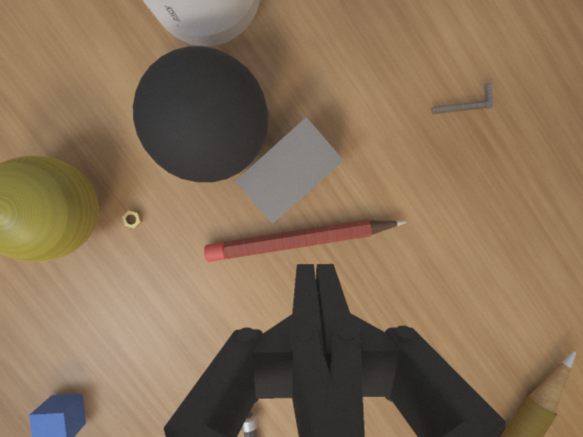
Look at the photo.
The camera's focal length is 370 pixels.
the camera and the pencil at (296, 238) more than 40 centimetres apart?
no
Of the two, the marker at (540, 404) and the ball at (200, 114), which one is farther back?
the marker
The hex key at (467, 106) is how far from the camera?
21.9 centimetres
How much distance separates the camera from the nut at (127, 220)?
22.4 centimetres
